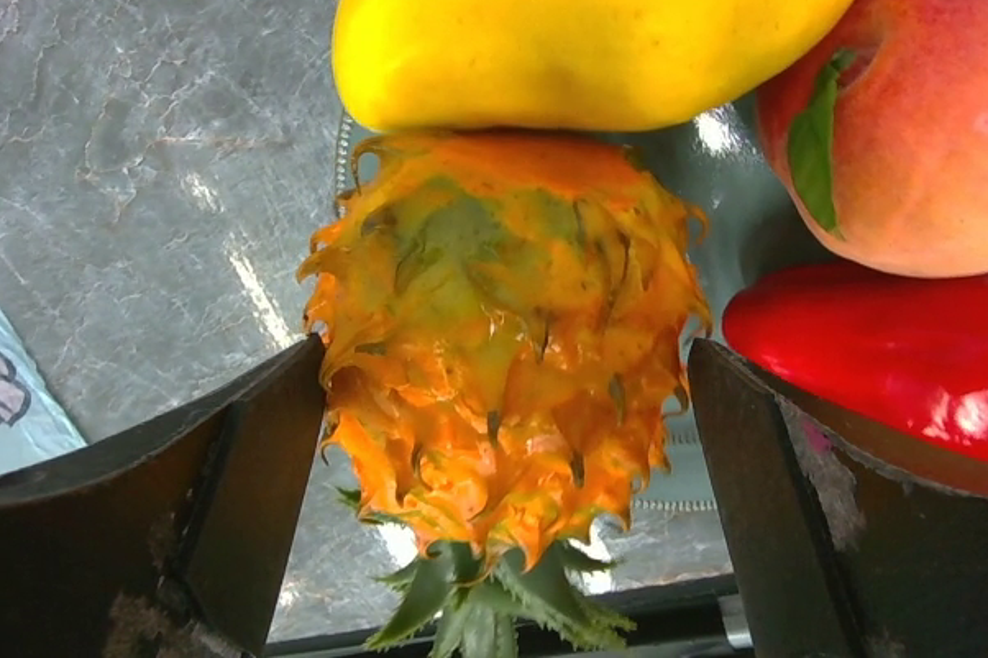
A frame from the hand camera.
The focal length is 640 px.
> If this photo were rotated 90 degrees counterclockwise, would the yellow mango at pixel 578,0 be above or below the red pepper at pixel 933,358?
below
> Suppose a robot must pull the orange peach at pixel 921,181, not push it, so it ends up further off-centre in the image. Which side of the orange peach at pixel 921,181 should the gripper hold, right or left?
right
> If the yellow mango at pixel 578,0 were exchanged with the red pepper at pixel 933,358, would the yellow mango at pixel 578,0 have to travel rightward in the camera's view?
yes
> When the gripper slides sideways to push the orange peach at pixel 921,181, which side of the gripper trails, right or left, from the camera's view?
left
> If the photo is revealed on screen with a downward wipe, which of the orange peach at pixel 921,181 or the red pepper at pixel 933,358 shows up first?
the orange peach
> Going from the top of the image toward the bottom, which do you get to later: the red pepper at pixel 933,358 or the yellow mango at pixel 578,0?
the red pepper
